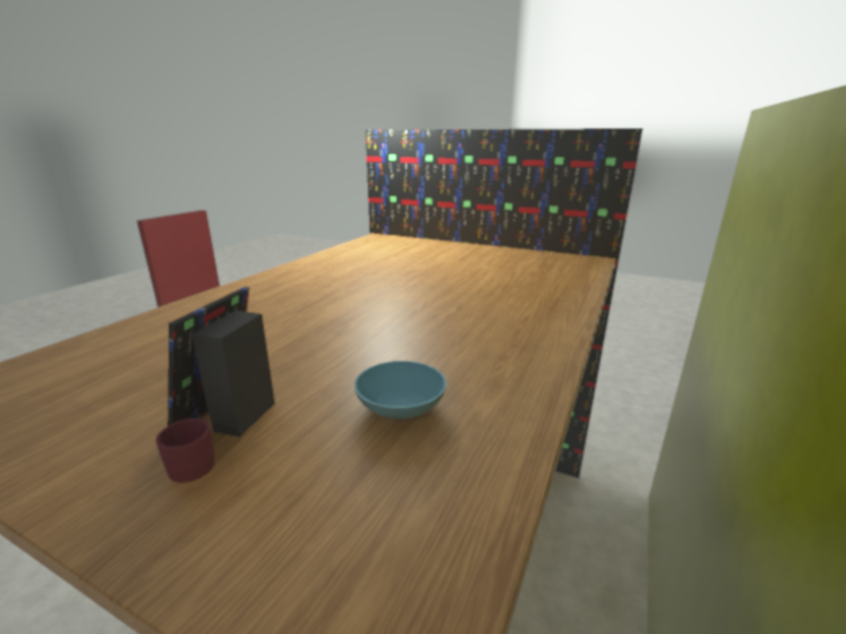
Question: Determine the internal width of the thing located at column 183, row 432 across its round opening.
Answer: 5.1 centimeters

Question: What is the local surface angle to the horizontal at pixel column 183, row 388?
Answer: 74 deg

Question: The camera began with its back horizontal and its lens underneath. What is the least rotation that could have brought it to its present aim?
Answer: 68 deg

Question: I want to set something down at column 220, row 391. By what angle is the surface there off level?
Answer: 90 deg

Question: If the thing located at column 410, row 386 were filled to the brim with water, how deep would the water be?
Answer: 3.8 centimeters

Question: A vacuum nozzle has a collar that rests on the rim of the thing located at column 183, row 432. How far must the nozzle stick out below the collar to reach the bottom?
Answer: 5.0 centimeters

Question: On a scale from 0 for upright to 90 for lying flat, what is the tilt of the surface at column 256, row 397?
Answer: 0 deg

